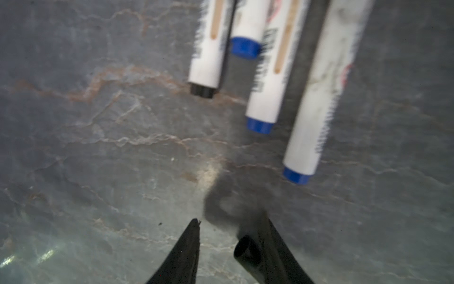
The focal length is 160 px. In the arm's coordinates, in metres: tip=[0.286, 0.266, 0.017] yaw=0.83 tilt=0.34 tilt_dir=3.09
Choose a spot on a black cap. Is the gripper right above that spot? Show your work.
Black cap: at (205, 92)
Spot straight below the gripper: (230, 220)
Offset right in the picture ≈ -0.009 m
Offset up in the picture ≈ 0.073 m
Picture right, in the arm's axes = (cos(yaw), sin(yaw)) = (cos(0.83), sin(0.83)) = (0.675, 0.738)
Picture up, in the arm's axes = (-sin(yaw), cos(yaw)) = (-0.738, 0.675)
Move = offset right · picture right + offset up · picture up = -0.009 · (0.675, 0.738) + 0.073 · (-0.738, 0.675) = (-0.060, 0.043) m
Target = tip + move = (0.286, 0.266) + (-0.060, 0.043) = (0.226, 0.309) m
Length of the move = √((-0.060)² + 0.043²) = 0.074 m
Lined up (within 0.02 m)? 0.074 ≥ 0.02, so no
